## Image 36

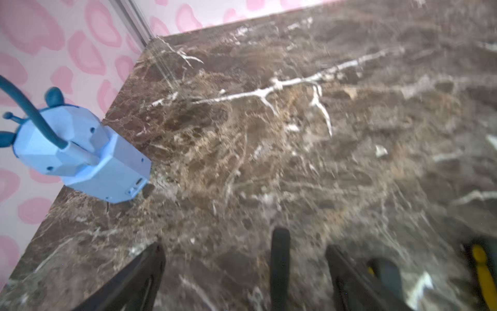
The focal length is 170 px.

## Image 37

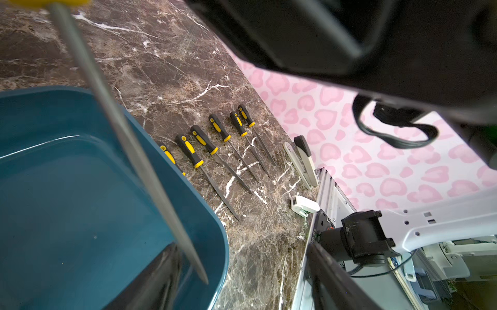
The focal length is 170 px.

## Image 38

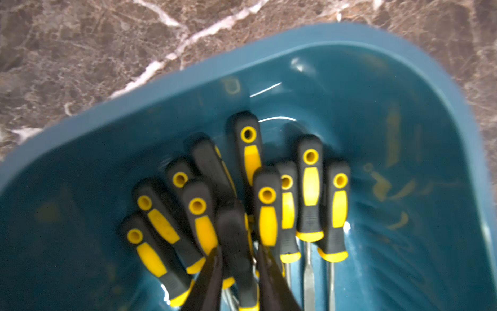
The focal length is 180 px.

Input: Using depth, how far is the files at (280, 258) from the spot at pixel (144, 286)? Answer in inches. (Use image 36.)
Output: 3.8 inches
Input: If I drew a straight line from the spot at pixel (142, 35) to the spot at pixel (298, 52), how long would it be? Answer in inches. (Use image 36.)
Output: 13.9 inches
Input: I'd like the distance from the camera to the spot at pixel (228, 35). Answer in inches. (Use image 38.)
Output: 4.3 inches
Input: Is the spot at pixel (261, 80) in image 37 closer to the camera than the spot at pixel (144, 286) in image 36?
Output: No
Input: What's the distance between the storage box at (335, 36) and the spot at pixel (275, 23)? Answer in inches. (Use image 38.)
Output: 3.0 inches
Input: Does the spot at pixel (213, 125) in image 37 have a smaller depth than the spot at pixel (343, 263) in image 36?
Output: No
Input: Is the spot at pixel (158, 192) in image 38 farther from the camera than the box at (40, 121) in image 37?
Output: No
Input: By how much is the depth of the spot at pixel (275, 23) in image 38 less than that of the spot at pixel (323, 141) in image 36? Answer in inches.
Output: 2.7 inches
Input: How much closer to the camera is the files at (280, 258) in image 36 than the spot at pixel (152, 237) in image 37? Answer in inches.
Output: 2.9 inches
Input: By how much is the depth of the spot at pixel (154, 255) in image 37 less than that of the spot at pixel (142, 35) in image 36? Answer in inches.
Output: 7.4 inches
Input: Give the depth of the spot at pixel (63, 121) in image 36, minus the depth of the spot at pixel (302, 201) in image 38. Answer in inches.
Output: 1.2 inches
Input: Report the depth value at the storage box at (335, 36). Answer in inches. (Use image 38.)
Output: 2.0 inches
